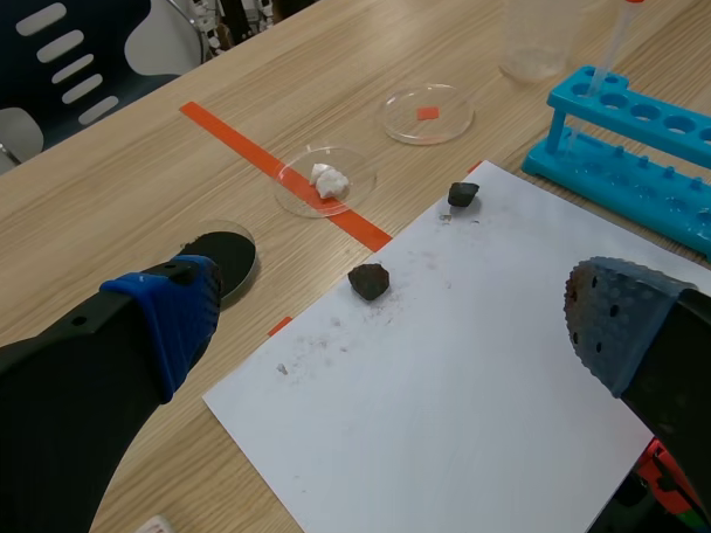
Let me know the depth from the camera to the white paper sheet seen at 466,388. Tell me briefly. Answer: Around 27.8 cm.
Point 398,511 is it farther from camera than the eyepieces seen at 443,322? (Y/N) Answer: I'd need a view that shows the eyepieces, and this one doesn't.
